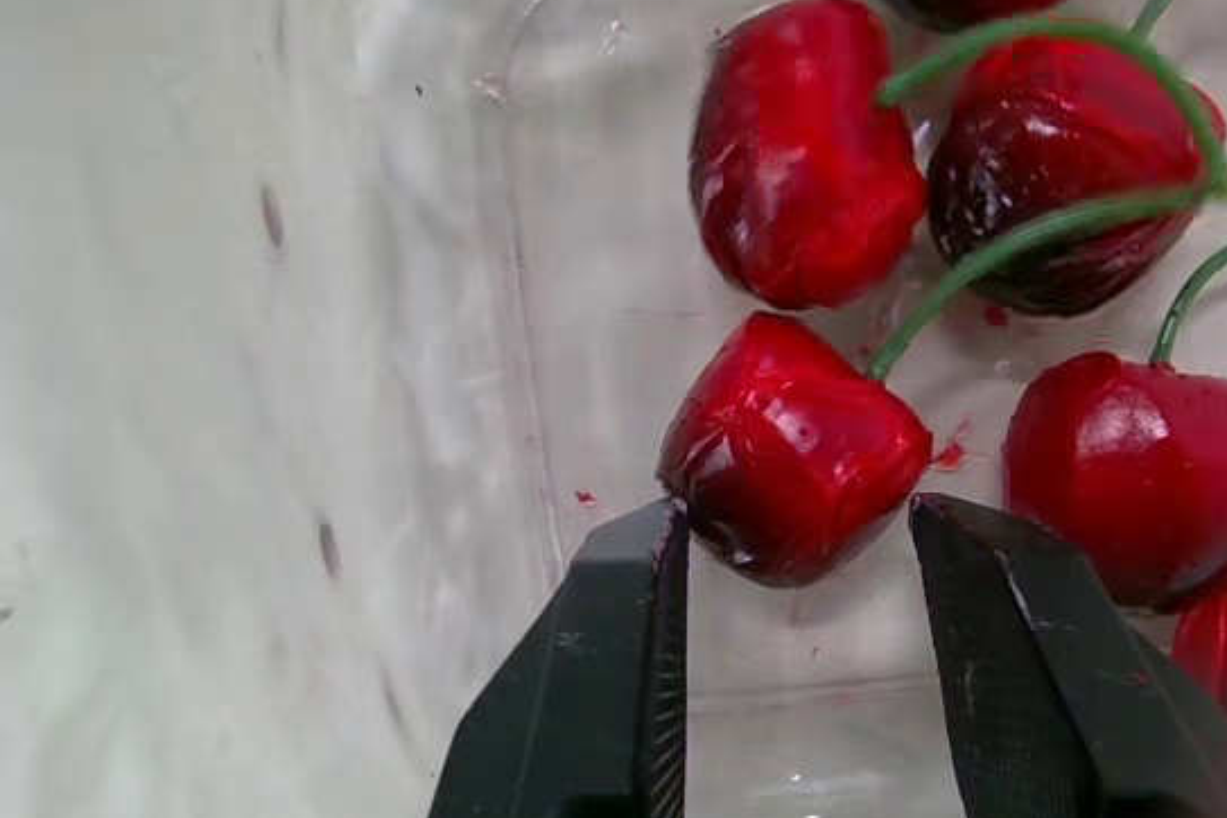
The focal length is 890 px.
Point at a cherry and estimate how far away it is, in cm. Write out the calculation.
Position in the image: (805, 186)
Opposite edges: (763, 14), (835, 306)
Span in the image = sqrt((835 - 763)^2 + (306 - 14)^2) = 301 px
Actual span: about 3.0 cm
Distance = focal length * actual span / span in the image = 890 * 3.0 / 301 = 8.9 cm
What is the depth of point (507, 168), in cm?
11.0
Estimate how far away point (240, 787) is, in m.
0.125
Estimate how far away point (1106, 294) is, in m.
0.096
